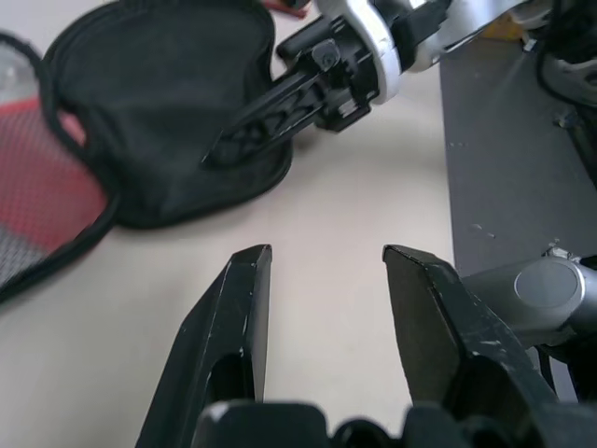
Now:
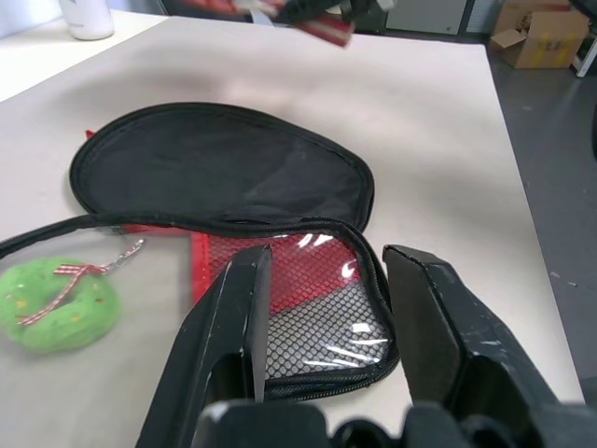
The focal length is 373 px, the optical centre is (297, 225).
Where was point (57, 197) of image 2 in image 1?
out of view
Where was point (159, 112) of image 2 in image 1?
out of view
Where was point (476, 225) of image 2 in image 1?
[392, 114]
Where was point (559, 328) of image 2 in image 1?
[447, 194]
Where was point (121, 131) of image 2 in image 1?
out of view
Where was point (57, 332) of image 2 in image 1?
out of view
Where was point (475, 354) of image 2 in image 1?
on the gripper
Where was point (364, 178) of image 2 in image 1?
hidden
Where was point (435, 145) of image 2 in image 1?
hidden
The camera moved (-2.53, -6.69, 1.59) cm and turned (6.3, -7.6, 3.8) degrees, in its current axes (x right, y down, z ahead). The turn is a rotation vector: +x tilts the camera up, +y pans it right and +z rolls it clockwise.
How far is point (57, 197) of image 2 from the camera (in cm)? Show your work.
Same point in image 1: out of view, so can't triangulate
Depth by eye: about 30.6 cm
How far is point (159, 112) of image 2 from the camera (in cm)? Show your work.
Same point in image 1: out of view, so can't triangulate
Depth by eye: about 40.0 cm
